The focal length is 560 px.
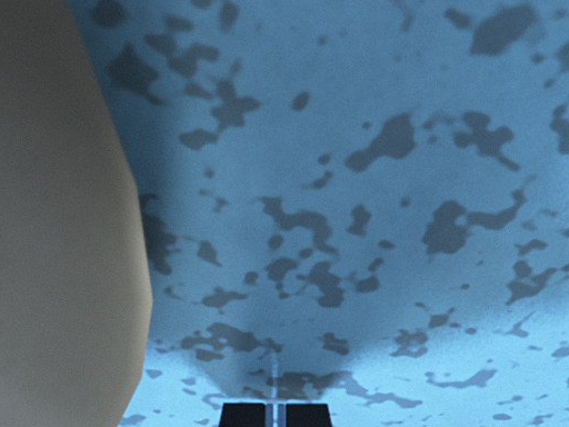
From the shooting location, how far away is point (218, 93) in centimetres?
7.7

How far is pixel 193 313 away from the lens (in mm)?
111

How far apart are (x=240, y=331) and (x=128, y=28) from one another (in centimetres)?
6.6

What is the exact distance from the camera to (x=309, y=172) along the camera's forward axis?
0.087 meters

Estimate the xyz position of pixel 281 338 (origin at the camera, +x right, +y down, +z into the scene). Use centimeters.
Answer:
(-0.1, 2.6, 11.6)

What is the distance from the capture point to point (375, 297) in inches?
4.22

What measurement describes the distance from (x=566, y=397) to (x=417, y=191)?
0.075 meters

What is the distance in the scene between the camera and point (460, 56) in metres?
0.073

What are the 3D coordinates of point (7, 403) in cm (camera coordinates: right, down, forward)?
(-5.5, 3.7, 11.0)

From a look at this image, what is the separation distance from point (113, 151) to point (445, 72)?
0.044 m

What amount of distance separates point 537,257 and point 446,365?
0.035 m

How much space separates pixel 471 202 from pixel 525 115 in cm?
1.7

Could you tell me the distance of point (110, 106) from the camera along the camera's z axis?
7.8 cm

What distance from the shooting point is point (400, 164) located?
8.5 centimetres

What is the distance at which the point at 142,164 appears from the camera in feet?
0.281

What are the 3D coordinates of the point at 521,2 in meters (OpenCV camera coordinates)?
(0.029, -0.026, 0.069)

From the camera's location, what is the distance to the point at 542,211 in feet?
0.302

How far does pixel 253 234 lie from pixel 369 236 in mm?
20
